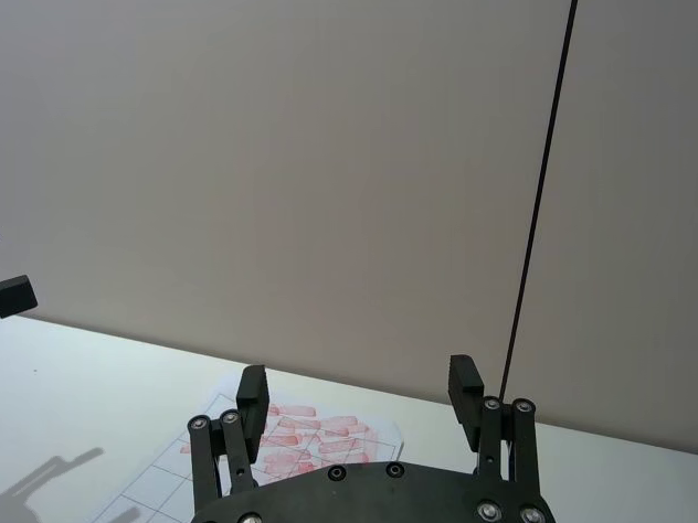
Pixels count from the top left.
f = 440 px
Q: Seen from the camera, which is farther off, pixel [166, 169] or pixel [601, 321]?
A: pixel [166, 169]
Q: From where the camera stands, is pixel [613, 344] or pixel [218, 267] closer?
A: pixel [613, 344]
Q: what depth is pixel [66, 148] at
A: 483 millimeters
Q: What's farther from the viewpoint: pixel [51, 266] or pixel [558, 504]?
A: pixel [51, 266]
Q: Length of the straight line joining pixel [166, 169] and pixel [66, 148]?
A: 131 millimeters
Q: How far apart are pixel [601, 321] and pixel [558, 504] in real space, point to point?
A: 161 millimeters
